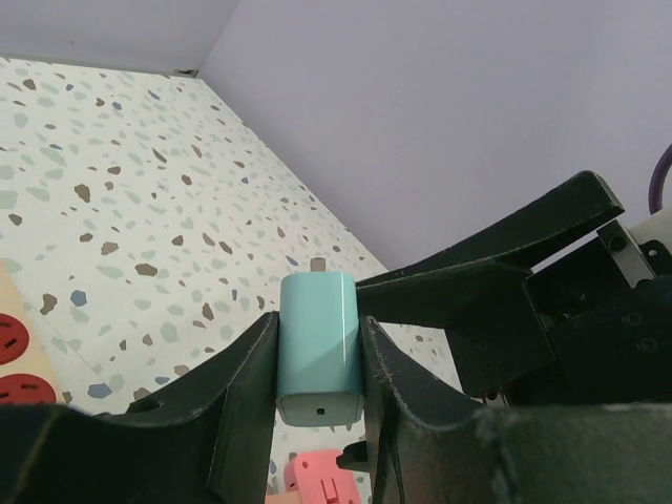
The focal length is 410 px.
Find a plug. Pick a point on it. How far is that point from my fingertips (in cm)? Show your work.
Where the fingertips would meet: pixel (320, 323), depth ≈ 14.8 cm
Plug: pixel (320, 348), depth ≈ 12.7 cm
Ahead = object depth − fingertip depth = 12.7 − 14.8 = -2.1 cm
Right of the fingertips ≈ 0.1 cm
Down from the fingertips ≈ 0.4 cm
Straight-line distance = √(ahead² + right² + down²) = √((-2.1)² + 0.1² + 0.4²) = 2.1 cm
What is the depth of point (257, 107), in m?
0.780
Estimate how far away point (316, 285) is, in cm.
13.9
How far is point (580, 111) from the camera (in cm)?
61.0
